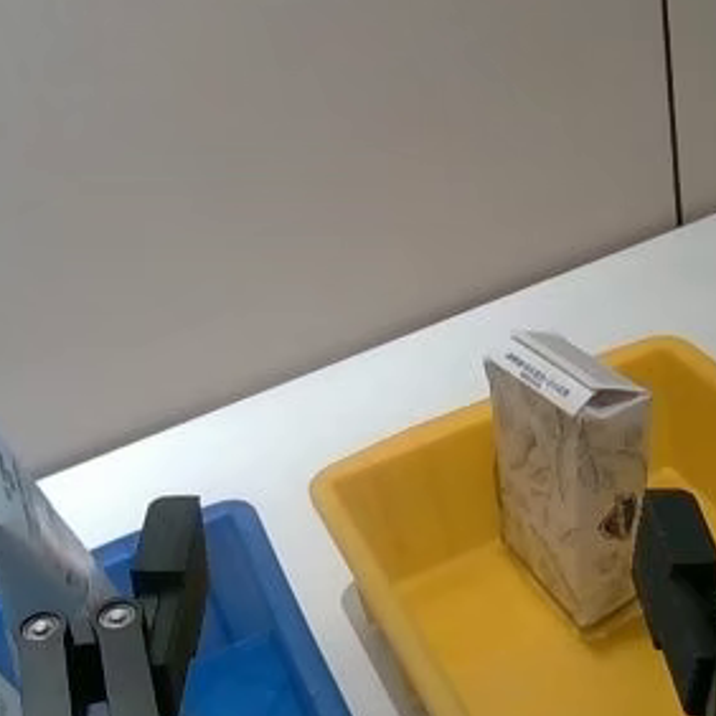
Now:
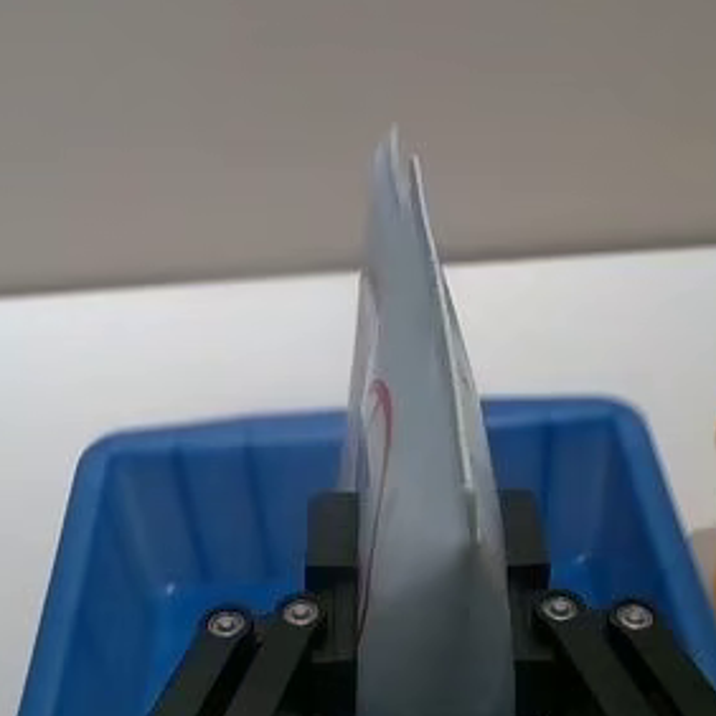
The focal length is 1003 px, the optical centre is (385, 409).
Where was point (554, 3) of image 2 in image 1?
[125, 213]
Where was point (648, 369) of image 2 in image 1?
[297, 467]
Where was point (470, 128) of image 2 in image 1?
[95, 322]
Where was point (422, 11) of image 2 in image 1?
[19, 247]
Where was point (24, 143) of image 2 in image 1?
out of view
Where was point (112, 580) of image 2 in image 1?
out of view
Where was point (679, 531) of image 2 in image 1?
[285, 575]
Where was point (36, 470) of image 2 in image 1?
out of view
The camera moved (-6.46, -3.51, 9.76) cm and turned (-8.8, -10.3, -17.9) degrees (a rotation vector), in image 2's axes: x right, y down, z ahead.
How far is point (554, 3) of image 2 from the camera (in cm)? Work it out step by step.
Same point in image 1: (125, 213)
Lens distortion: small
With the camera's turn undone = (125, 213) rotated by (8.8, 10.3, 17.9) degrees = (398, 11)
Disparity in x = 398 - 554 = -156 px
Pixels from centre = 398 - 385 = 13 px
Depth = (focal length · move right - pixels from centre · move ahead) / disparity = (1003 · (-6.46) - 13 · 9.76) / (-156) = (-6479.38 - 126.88) / (-156) = -6606.26 / (-156) = 42.3 cm
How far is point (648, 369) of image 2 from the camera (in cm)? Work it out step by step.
Same point in image 1: (297, 467)
Lens distortion: small
With the camera's turn undone = (297, 467) rotated by (8.8, 10.3, 17.9) degrees = (486, 313)
Disparity in x = 486 - 648 = -162 px
Pixels from centre = 486 - 385 = 101 px
Depth = (focal length · move right - pixels from centre · move ahead) / disparity = (1003 · (-6.46) - 101 · 9.76) / (-162) = (-6479.38 - 985.76) / (-162) = -7465.14 / (-162) = 46.1 cm
